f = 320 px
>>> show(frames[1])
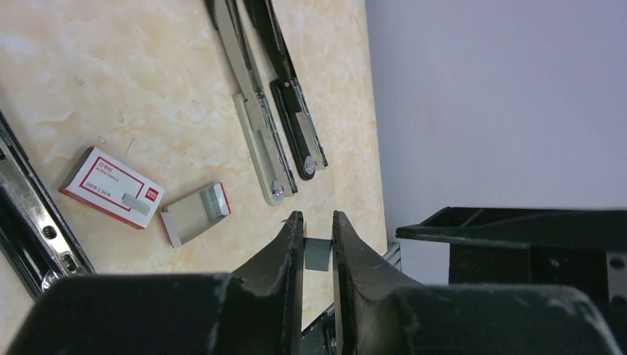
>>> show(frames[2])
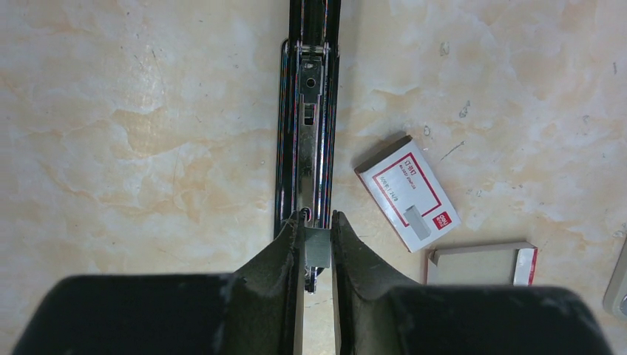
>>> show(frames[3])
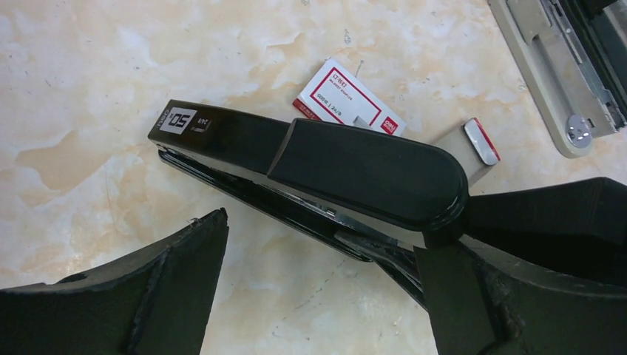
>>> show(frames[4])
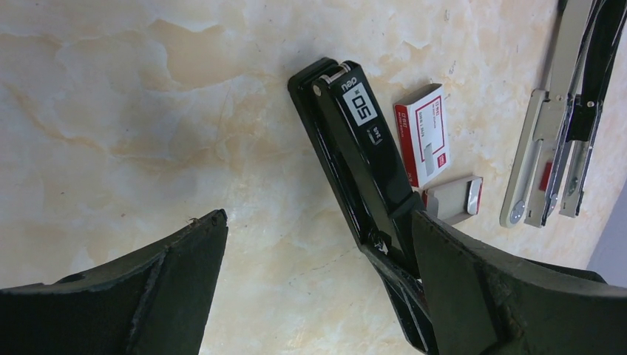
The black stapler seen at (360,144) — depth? ~16.6 centimeters
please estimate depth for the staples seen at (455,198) ~29.5 centimeters
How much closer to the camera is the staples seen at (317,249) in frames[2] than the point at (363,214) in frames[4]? 7.2 centimeters
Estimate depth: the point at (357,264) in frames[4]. ~24.8 centimeters
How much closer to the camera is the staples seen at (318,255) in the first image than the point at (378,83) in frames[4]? 6.3 centimeters
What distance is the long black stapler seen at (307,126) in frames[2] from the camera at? ~16.5 centimeters
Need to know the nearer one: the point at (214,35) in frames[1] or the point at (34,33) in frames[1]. the point at (34,33) in frames[1]
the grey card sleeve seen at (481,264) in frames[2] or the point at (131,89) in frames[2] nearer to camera the point at (131,89) in frames[2]
